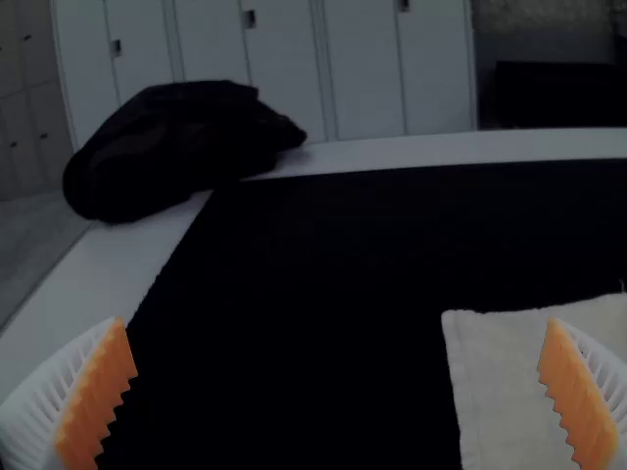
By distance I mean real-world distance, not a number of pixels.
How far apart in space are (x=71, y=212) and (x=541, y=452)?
11.588ft

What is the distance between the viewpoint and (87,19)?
117.08 inches

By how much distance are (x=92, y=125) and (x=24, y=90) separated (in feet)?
2.338

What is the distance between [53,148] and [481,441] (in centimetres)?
389.0

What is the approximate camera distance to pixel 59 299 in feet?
1.969

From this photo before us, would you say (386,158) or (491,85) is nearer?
(386,158)

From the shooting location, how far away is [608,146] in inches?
37.26

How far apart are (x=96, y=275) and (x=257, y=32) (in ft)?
9.155

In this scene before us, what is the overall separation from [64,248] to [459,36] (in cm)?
269.0

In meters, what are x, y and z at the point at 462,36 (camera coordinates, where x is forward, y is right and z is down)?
(3.076, 0.756, -1.300)

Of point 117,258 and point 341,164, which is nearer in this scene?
point 117,258

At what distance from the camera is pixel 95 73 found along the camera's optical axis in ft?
10.379

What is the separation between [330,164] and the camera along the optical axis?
0.954 metres

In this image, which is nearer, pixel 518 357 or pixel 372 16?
pixel 518 357

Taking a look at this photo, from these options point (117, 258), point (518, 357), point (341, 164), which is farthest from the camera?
point (341, 164)

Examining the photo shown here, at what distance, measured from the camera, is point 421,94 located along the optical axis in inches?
128.20

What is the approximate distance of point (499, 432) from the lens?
1.123 ft

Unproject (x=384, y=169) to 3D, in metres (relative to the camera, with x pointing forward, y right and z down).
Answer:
(0.870, 0.069, -0.121)

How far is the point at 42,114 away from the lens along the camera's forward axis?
3.281m

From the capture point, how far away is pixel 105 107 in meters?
3.268

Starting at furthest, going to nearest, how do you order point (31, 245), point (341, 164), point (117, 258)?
point (31, 245) → point (341, 164) → point (117, 258)

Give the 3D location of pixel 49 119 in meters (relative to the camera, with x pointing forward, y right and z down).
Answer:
(3.306, -2.144, -0.915)

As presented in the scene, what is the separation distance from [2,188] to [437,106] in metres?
3.409
